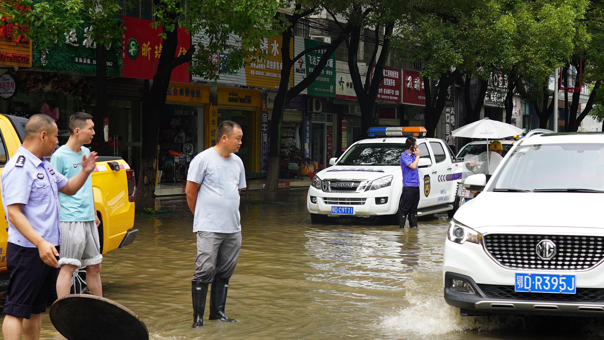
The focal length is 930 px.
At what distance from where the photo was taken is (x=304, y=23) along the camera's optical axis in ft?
111

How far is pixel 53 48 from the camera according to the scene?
883 inches

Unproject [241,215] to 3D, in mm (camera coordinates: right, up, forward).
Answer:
(-1279, -973, 20150)

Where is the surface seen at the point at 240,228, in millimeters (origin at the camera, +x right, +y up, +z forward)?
(-705, -682, 11042)

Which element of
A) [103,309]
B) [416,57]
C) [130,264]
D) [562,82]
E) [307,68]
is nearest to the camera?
[103,309]

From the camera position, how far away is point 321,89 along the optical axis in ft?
112

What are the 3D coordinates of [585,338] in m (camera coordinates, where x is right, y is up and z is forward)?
(2.32, -1.39, 7.45)

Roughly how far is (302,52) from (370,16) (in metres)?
2.89

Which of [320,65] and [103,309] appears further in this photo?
[320,65]

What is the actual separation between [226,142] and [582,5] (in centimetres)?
2619

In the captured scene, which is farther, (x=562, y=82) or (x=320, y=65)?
(x=562, y=82)

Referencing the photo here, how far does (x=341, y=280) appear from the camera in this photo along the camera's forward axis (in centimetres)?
1098

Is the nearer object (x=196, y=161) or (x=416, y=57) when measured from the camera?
(x=196, y=161)

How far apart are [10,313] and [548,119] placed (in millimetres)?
56361

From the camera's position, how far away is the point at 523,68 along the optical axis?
96.5 feet

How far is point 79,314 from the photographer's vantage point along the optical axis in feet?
23.9

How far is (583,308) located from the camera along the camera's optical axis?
273 inches

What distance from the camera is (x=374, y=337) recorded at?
770 centimetres

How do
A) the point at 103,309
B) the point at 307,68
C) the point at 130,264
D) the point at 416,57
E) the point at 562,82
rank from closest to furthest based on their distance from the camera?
the point at 103,309, the point at 130,264, the point at 416,57, the point at 307,68, the point at 562,82

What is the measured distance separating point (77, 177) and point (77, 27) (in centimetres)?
1156

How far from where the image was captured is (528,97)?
138ft

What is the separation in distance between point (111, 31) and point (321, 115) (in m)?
18.7

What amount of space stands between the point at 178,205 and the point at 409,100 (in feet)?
62.3
